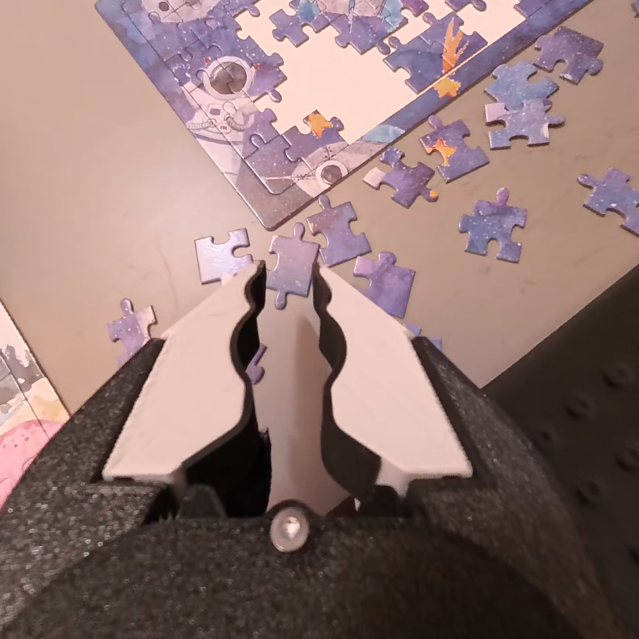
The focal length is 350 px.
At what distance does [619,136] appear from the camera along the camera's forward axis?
0.657ft

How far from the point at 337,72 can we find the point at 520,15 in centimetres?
11.6

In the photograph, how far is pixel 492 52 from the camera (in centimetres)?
21.0

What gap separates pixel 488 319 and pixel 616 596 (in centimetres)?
11.3

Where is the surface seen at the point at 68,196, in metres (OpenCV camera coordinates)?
(-0.155, -0.076, 0.202)

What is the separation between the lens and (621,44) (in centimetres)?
21.0

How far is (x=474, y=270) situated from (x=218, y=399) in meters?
0.160

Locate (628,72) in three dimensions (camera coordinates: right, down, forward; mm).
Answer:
(174, -141, 206)

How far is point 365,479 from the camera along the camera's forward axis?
73 mm

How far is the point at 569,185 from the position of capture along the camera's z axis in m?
0.197

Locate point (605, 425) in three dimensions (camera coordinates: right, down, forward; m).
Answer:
(0.116, 0.043, 0.157)

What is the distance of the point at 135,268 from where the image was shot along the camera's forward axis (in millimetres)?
194

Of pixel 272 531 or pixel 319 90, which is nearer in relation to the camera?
pixel 272 531

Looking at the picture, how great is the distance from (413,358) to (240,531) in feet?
0.183

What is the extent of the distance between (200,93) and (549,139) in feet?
0.679

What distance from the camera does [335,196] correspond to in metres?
0.200

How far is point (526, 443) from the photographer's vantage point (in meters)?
0.158

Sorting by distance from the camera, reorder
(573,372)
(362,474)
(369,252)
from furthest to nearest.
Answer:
(369,252)
(573,372)
(362,474)

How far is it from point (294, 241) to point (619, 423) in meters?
0.165

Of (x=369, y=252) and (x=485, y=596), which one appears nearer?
(x=485, y=596)

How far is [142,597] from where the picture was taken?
0.045 meters

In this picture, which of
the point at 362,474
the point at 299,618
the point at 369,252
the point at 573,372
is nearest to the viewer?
the point at 299,618

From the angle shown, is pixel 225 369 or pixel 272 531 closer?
pixel 272 531
